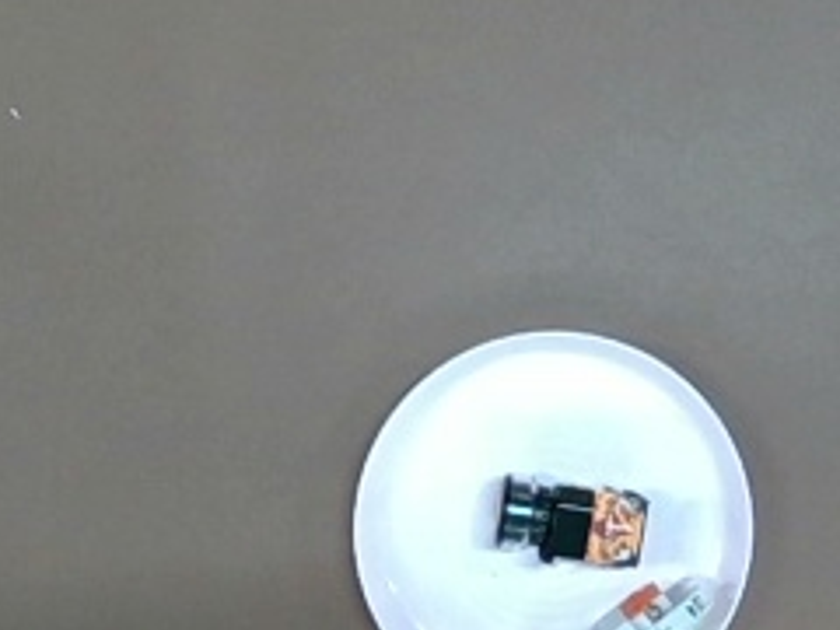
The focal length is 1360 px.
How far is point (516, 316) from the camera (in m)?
0.643
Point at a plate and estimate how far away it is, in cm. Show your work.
Pixel: (540, 404)
Edges: (355, 530), (750, 530)
Apparent span = 750 - 355 = 395 px
Actual span ≈ 18.6 cm
Depth = focal length × actual span / apparent span = 1360 × 18.6 / 395 = 64.0 cm
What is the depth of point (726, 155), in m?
0.638
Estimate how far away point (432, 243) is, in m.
0.641
